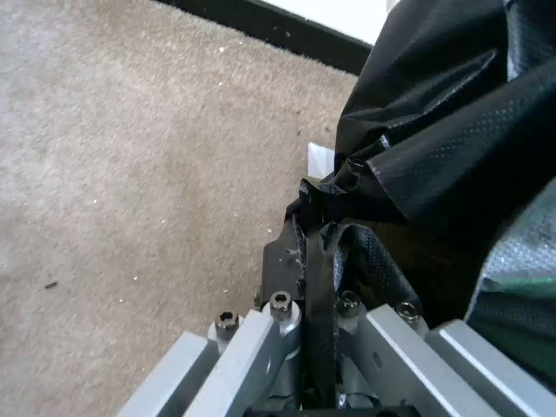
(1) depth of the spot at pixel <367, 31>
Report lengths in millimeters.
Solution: 497 mm.
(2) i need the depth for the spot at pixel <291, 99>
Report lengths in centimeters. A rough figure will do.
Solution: 49 cm.
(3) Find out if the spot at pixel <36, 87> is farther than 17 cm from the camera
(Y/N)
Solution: Y.
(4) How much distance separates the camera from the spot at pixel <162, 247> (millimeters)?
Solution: 346 mm.
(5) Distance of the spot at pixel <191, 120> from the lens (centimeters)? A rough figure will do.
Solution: 42 cm.
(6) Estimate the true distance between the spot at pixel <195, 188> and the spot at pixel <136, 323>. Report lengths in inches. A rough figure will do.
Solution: 6 in.
